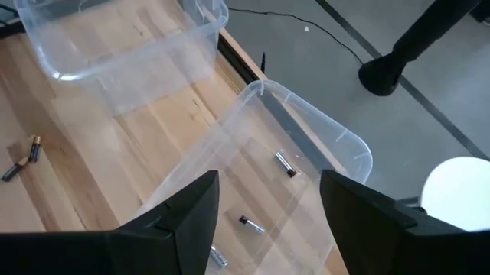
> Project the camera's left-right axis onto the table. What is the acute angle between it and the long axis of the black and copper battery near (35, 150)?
Around 85°.
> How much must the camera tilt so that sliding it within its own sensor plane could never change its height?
Around 23°.
